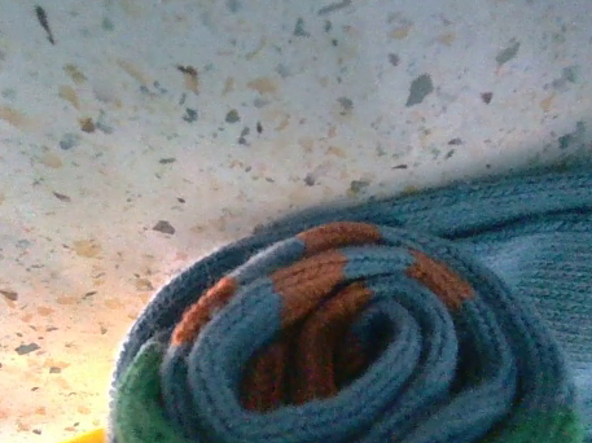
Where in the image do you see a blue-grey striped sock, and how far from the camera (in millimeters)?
[347, 373], 73 millimeters

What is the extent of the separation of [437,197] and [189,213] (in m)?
0.037

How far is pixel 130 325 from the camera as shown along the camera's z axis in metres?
0.084

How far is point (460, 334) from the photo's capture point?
0.232 ft

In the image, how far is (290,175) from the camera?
0.071m

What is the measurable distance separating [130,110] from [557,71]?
2.22 inches

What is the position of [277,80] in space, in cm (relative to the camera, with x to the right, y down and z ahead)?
(-0.2, -1.7, 6.2)

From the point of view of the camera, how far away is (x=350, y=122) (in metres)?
0.068

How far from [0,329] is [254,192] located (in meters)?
0.048

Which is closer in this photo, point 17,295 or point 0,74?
point 0,74

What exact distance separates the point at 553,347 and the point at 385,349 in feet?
0.075

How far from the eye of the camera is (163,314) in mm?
76

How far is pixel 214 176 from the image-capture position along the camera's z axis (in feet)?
0.226

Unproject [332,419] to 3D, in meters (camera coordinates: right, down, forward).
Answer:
(0.004, 0.025, 0.062)

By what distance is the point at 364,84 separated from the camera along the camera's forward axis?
0.065 metres

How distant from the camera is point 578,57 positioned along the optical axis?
2.69 inches
